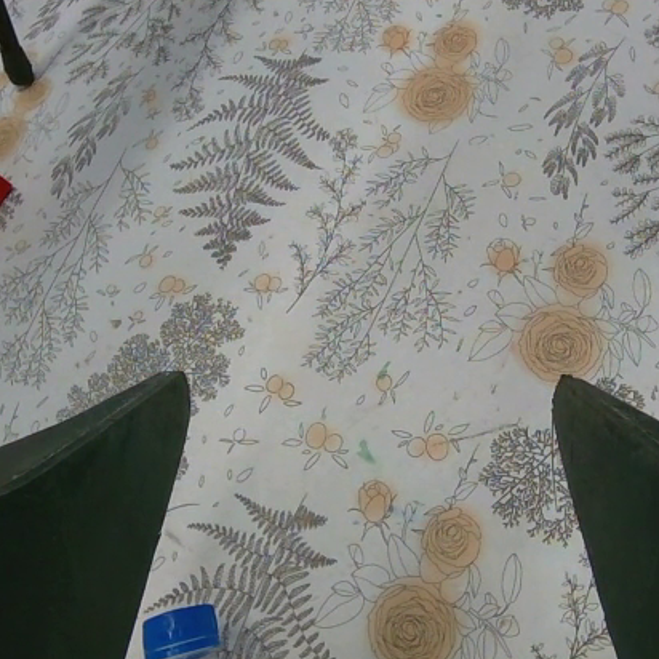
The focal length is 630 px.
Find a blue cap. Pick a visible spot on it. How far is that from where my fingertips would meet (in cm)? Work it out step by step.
Where the fingertips would meet: pixel (371, 390), depth ≈ 14.9 cm
Blue cap: pixel (186, 629), depth ≈ 25.1 cm
Ahead = object depth - fingertip depth = 25.1 - 14.9 = 10.2 cm
Right of the fingertips ≈ -7.6 cm
Down from the fingertips ≈ 10.9 cm
Straight-line distance = √(ahead² + right² + down²) = √(10.2² + (-7.6)² + 10.9²) = 16.8 cm
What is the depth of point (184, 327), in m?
0.35
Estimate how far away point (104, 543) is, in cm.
10.7
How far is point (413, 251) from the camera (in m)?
0.34
